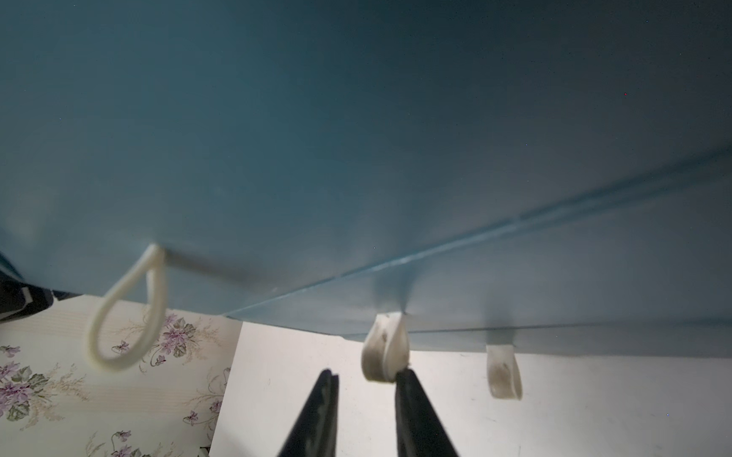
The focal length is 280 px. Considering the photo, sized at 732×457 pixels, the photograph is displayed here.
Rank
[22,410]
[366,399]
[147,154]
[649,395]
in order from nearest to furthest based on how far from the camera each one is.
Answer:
[147,154], [649,395], [366,399], [22,410]

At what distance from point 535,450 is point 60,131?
0.21 m

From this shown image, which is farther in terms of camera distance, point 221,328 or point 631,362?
point 221,328

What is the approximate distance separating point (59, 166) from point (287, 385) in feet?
1.25

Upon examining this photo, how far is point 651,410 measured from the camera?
5.01 inches

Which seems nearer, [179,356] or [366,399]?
[366,399]

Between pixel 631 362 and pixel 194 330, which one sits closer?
pixel 631 362

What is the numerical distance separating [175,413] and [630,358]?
67.2 cm

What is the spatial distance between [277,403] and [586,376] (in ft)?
1.14

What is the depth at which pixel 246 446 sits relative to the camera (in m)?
0.40

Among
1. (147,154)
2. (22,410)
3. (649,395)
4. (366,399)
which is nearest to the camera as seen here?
(147,154)

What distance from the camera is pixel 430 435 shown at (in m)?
0.07

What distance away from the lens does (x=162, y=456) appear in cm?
50.2

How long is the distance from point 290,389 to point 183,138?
0.38 m

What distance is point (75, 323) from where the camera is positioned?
0.47m

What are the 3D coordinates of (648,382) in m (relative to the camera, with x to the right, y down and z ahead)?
(0.124, 0.063, 0.130)

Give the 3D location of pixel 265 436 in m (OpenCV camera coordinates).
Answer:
(-0.129, 0.248, 0.364)

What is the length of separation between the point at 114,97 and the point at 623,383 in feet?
0.65

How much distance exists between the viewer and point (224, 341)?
0.60 metres

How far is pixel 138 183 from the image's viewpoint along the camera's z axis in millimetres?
44

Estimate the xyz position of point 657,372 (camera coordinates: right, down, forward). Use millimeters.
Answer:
(127, 59, 129)

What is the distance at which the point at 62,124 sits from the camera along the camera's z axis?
1.49 inches

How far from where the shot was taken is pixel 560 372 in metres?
0.15
